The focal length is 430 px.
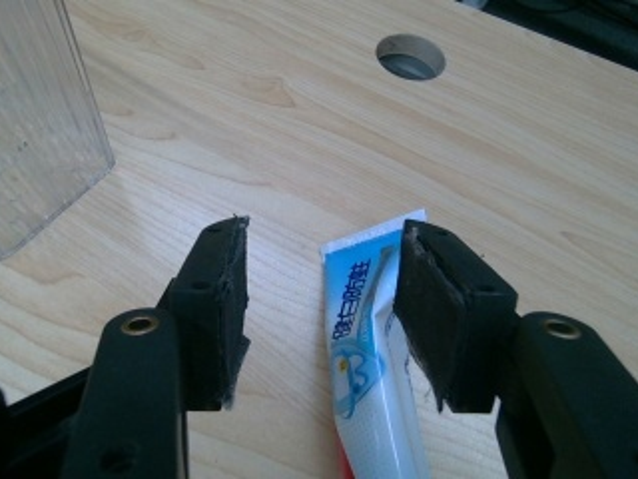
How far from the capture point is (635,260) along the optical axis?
24.9cm

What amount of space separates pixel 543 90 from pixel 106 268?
30.2 centimetres

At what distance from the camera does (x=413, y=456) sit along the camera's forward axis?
0.154 m

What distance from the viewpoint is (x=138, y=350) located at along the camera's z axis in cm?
6.3

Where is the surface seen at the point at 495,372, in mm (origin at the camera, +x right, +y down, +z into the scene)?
(31, 23, 78)

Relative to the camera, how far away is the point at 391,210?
0.799 ft

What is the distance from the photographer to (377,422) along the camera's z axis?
15.2 centimetres

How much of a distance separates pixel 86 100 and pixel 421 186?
0.180 m

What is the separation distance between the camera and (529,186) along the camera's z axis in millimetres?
265

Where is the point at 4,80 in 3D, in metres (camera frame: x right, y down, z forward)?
(-0.115, -0.058, 0.149)

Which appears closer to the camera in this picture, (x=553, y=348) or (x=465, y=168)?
(x=553, y=348)

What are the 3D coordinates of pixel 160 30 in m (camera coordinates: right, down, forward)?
(-0.110, -0.144, 0.291)

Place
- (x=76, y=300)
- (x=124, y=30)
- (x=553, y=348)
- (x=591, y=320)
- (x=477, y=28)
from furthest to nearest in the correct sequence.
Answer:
(x=477, y=28), (x=124, y=30), (x=591, y=320), (x=76, y=300), (x=553, y=348)

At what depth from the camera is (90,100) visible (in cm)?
19.3

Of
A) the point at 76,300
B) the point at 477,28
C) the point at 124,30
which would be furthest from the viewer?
the point at 477,28

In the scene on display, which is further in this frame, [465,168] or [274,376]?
[465,168]

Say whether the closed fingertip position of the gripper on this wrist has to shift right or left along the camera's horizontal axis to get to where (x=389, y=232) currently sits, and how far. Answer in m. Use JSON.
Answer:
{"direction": "right", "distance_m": 0.031}

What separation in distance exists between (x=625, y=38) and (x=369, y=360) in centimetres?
181.4

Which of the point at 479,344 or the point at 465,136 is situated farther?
the point at 465,136

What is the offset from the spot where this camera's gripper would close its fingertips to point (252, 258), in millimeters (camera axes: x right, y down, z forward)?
(-35, 3, 105)

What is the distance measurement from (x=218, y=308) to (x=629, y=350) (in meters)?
0.229

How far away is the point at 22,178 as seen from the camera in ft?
0.595

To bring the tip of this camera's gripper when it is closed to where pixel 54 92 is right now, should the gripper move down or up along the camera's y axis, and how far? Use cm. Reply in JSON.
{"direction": "up", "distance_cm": 6.8}

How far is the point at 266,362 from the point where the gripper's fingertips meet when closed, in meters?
0.098

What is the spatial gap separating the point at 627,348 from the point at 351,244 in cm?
14.5

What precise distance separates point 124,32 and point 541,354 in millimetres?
318

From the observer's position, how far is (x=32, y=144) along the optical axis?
0.578 ft
